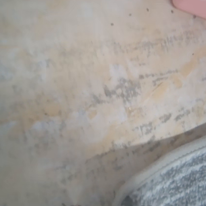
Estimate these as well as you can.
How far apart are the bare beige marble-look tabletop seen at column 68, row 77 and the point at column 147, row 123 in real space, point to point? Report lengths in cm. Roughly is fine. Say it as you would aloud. six centimetres
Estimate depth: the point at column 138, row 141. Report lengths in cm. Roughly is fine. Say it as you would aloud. eleven centimetres
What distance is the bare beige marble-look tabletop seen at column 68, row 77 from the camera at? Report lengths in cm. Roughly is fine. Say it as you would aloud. ten centimetres
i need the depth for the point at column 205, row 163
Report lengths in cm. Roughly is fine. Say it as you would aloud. eleven centimetres
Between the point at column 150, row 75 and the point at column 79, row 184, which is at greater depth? the point at column 150, row 75
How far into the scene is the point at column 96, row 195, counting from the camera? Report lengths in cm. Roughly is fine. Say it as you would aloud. ten centimetres
